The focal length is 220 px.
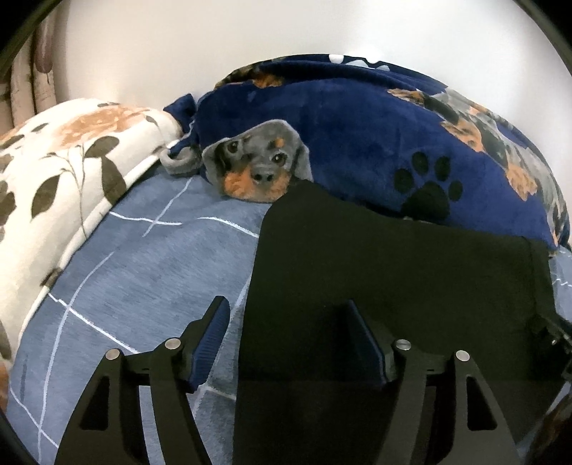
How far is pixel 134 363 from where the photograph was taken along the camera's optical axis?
0.062 metres

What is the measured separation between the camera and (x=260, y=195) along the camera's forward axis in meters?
0.204

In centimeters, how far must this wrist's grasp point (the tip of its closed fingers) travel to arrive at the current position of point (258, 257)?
3.2

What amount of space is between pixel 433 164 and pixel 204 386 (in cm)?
24.2

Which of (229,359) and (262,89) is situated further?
(262,89)

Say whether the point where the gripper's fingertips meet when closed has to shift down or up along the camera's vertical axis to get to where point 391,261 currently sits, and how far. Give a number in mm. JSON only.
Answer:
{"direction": "up", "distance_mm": 22}

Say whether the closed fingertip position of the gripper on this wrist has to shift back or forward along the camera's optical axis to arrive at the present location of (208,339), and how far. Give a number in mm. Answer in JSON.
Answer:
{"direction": "back", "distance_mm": 49}

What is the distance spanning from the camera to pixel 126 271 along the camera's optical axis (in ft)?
0.470

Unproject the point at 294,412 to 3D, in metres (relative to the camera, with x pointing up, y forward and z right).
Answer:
(-0.081, 0.081, 0.004)

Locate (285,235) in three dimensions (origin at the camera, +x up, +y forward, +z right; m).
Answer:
(0.004, 0.146, 0.000)

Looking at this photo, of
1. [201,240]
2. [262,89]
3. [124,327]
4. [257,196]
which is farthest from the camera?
[262,89]

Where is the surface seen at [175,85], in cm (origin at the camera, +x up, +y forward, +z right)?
(28.9, 29.0, -20.4)

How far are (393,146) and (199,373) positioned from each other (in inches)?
8.06

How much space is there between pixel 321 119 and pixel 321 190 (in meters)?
0.067

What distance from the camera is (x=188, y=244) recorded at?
16.8 centimetres

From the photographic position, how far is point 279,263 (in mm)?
134

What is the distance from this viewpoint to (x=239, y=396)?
0.090 metres

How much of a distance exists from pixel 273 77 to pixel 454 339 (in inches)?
13.25

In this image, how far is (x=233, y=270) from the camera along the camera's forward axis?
0.518 feet

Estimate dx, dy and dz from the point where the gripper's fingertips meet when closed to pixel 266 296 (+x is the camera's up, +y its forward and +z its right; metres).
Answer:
(0.004, -0.009, -0.011)

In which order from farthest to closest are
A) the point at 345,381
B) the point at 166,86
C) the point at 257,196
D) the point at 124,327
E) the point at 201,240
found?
the point at 166,86
the point at 257,196
the point at 201,240
the point at 124,327
the point at 345,381

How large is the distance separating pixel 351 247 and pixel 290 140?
10.5 centimetres

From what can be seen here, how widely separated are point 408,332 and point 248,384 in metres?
0.094

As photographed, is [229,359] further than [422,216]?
No

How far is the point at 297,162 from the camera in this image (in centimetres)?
17.9

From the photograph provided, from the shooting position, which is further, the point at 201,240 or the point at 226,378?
the point at 201,240

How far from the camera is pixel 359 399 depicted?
0.084 metres
